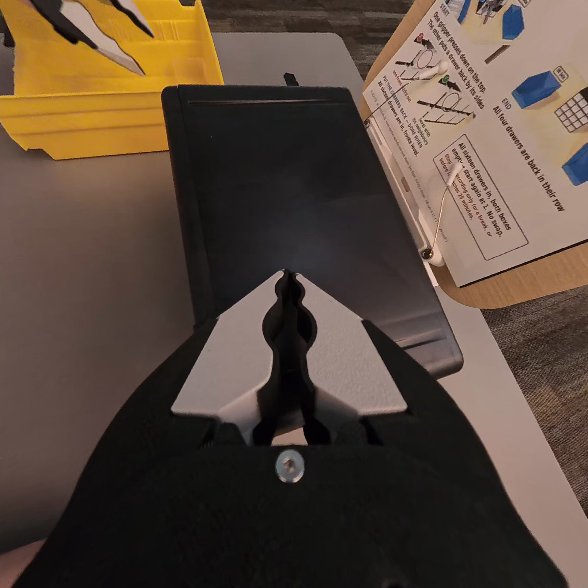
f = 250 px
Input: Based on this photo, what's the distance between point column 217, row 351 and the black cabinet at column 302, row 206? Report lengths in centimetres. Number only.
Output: 12.8
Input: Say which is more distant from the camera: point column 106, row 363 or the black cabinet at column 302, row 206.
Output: point column 106, row 363
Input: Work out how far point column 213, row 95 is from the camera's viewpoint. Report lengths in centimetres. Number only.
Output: 19.5
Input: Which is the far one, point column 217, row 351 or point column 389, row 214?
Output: point column 389, row 214
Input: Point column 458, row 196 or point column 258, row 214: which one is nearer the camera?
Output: point column 258, row 214
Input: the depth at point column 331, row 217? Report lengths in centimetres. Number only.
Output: 17.7
